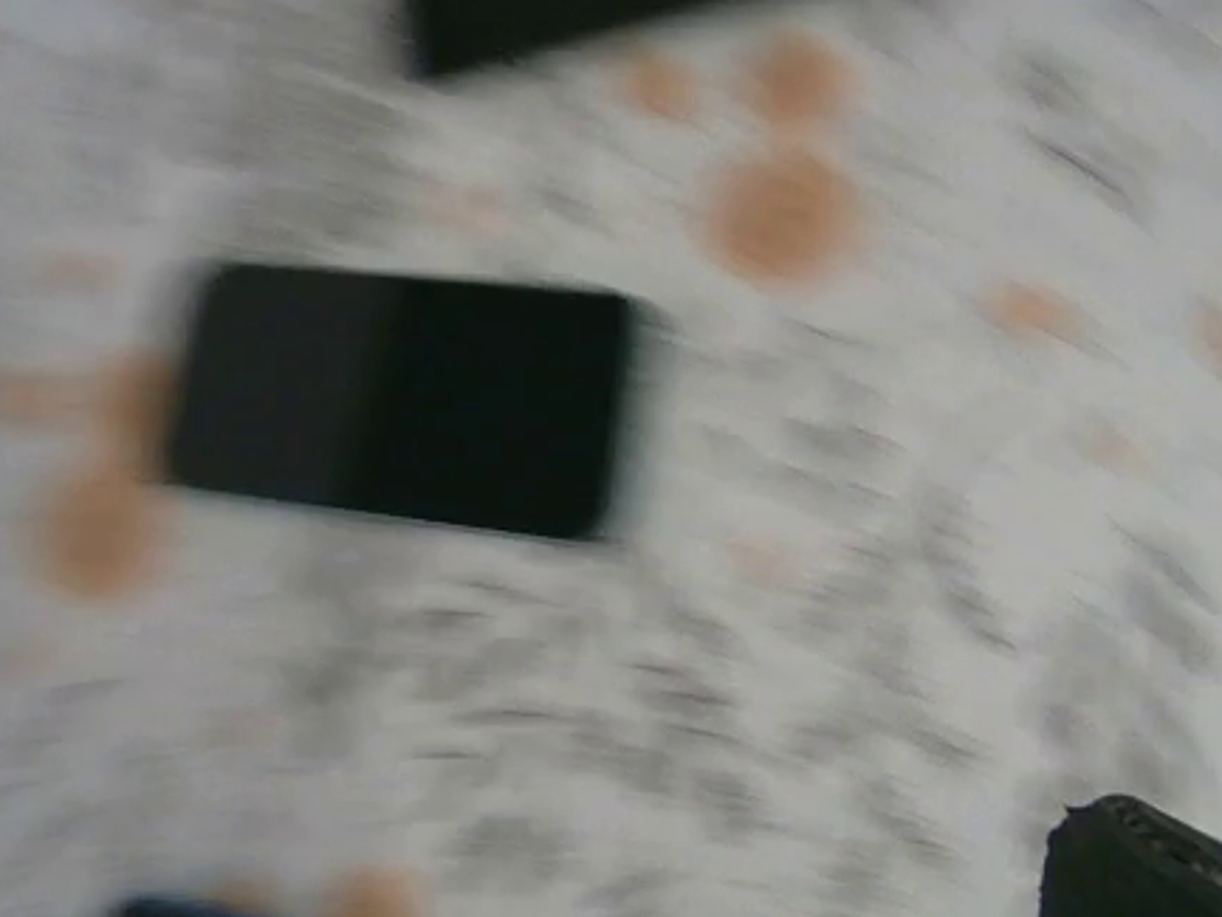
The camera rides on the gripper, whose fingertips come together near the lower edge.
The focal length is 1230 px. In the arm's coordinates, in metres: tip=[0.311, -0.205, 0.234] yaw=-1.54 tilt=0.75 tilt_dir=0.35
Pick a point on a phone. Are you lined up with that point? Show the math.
Phone: pixel (388, 393)
Where the gripper would land if lowered straight down: (724, 796)
Error right in the picture ≈ -0.087 m
Error up in the picture ≈ 0.111 m
Picture right, in the arm's axes = (cos(yaw), sin(yaw)) = (cos(-1.54), sin(-1.54)) = (0.031, -1.000)
Picture up, in the arm's axes = (-sin(yaw), cos(yaw)) = (1.000, 0.031)
Move = error right · picture right + error up · picture up = -0.087 · (0.031, -1.000) + 0.111 · (1.000, 0.031) = (0.108, 0.090) m
Target = tip + move = (0.311, -0.205) + (0.108, 0.090) = (0.419, -0.115) m
Length of the move = √(0.108² + 0.090²) = 0.141 m
Lined up (within 0.02 m)? 0.141 ≥ 0.02, so no
